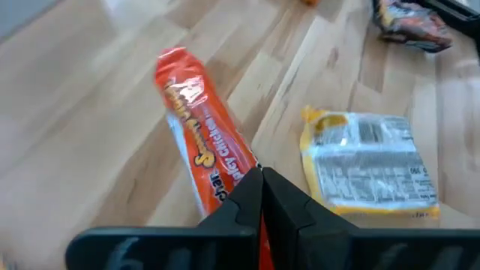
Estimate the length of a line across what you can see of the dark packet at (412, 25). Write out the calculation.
Physical span ≈ 12.8 cm
Edges: (373, 14), (449, 35)
Apparent span = √((449 - 373)² + (35 - 14)²) = 79 px
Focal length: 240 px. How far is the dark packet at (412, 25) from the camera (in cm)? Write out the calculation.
Depth = focal length · physical span / apparent span = 240 · 12.8 / 79 = 38.9 cm
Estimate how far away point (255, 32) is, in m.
0.332
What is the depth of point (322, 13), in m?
0.399
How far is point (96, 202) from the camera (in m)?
0.185
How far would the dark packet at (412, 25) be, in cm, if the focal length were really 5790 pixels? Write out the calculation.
Depth = focal length · physical span / apparent span = 5790 · 12.8 / 79 = 938.1 cm
